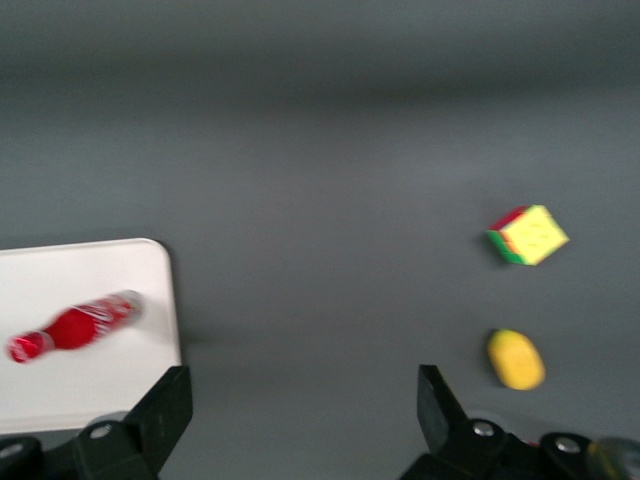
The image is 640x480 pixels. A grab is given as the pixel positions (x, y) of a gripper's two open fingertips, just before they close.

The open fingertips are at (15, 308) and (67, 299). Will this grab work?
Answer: No

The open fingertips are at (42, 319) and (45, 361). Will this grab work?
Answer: Yes

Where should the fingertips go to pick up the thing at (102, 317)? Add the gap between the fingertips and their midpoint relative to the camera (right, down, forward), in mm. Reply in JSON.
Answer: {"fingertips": [[41, 316], [59, 361]], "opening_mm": 49, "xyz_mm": [-278, 100, 388]}

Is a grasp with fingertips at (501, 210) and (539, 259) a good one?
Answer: Yes

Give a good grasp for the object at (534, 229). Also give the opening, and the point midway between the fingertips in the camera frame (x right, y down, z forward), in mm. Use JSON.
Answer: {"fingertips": [[500, 211], [548, 254]], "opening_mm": 88, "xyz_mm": [270, -10, 518]}

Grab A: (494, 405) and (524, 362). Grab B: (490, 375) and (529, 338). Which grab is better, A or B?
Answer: B

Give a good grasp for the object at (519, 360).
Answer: [[487, 365], [535, 349]]

